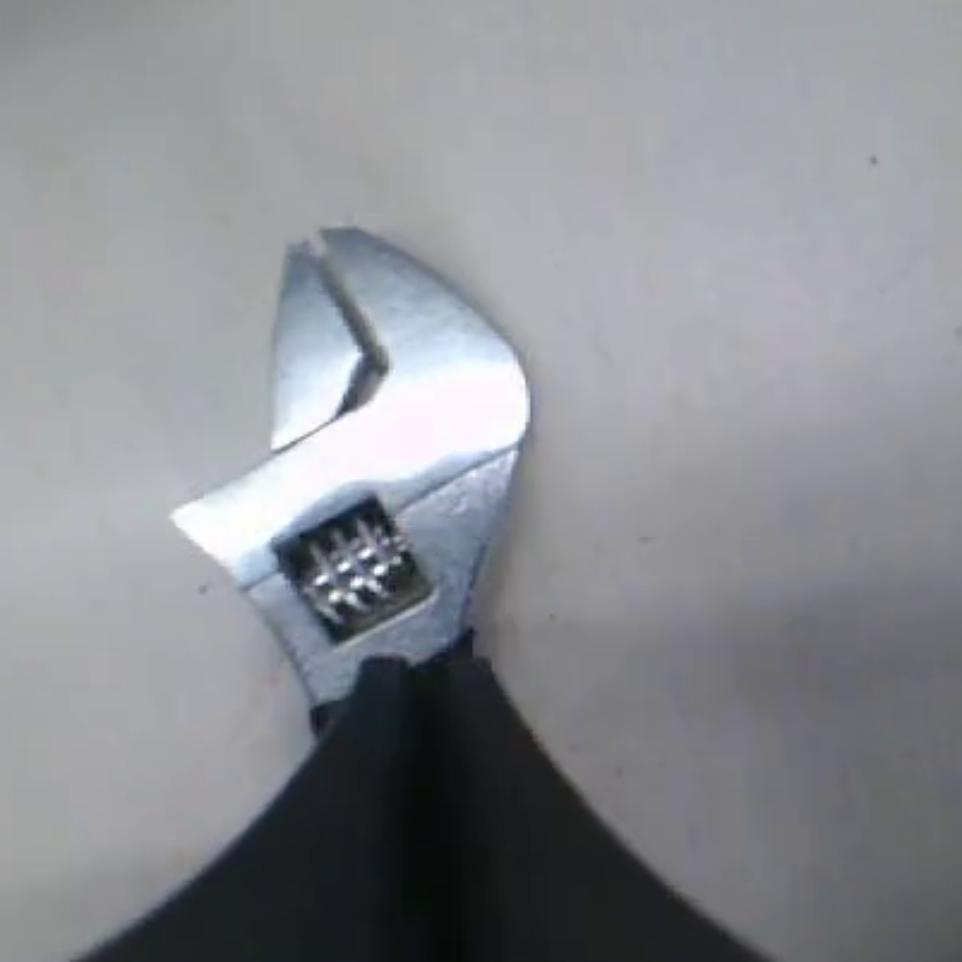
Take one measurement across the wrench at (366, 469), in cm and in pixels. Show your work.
Actual size ≈ 5.3 cm
Endpoints: (287, 651), (447, 284)
Apparent size = √((447 − 287)² + (651 − 284)²) = 400 px
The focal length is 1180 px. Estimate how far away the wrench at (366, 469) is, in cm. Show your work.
Depth = focal length × actual size ÷ apparent size = 1180 × 5.3 ÷ 400 = 15.6 cm
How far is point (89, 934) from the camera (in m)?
0.17
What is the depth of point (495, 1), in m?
0.16
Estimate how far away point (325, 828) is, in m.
0.08
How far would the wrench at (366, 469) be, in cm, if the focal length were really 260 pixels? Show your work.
Depth = focal length × actual size ÷ apparent size = 260 × 5.3 ÷ 400 = 3.4 cm
